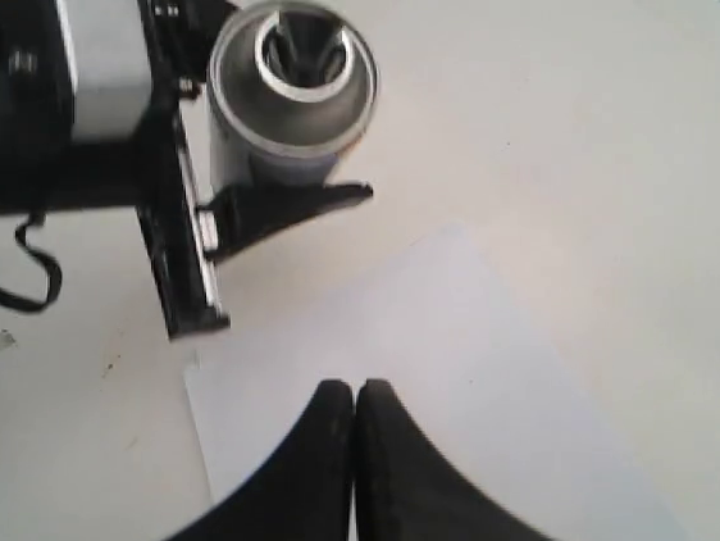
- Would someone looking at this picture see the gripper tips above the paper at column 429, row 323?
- No.
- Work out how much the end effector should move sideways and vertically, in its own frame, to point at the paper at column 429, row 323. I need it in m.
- 0.059 m right and 0.100 m down.
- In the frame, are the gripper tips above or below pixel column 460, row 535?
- Above.
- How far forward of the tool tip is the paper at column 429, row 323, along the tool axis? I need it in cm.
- 28.5 cm.
